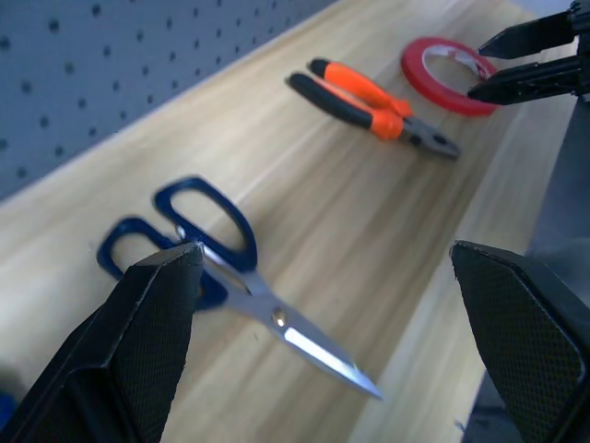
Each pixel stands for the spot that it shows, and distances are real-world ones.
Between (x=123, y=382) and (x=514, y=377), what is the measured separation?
0.247ft

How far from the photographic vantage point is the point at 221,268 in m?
0.227

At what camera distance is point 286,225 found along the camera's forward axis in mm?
254

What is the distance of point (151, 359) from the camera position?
71mm

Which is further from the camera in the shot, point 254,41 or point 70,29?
point 254,41

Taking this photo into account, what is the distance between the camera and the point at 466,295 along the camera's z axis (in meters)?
0.097

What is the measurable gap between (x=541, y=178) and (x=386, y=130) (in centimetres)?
15.7

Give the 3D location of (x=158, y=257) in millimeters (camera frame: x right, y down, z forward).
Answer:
(-32, 8, 87)

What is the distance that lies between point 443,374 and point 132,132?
0.270 m

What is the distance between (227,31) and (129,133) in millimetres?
114

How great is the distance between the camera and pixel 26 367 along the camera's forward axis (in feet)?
0.596

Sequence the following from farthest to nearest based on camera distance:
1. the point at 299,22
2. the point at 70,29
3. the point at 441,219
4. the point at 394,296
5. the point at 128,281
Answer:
the point at 299,22 > the point at 441,219 > the point at 394,296 > the point at 70,29 > the point at 128,281

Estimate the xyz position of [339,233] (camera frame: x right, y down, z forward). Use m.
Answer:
(0.033, 0.007, 0.259)

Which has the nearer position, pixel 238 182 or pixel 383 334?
pixel 383 334

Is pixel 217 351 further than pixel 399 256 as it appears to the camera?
No

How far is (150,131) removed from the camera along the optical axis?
0.899 feet

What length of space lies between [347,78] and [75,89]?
0.218m

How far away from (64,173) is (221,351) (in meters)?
0.160

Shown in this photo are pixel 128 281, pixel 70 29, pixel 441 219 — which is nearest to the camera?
pixel 128 281

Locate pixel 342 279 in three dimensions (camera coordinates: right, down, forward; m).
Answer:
(0.032, 0.036, 0.241)

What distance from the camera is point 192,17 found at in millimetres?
254

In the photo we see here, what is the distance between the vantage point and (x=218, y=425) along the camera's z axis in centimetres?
18.5

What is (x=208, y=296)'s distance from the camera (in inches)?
8.26
